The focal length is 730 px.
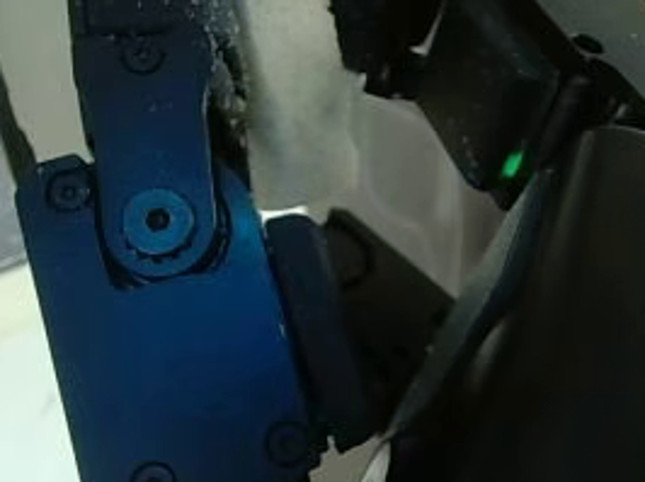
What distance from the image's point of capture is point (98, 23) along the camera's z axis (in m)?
0.077

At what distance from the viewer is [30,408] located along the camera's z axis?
0.400 metres

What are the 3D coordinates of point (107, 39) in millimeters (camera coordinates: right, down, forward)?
(-22, -20, 76)

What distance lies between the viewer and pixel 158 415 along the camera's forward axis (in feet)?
0.227

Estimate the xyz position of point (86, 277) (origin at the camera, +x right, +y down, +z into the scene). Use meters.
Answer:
(-0.023, 0.004, 0.072)

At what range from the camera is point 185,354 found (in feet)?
0.230

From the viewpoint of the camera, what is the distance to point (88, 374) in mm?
70

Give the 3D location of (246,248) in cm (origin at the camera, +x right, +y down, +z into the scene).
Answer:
(-0.7, 0.1, 7.3)

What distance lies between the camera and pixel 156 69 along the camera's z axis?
0.248 ft

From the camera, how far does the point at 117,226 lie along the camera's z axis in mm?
72

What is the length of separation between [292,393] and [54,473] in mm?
395

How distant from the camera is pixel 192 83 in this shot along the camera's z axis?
7.5cm

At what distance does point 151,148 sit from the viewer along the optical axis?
7.4 centimetres
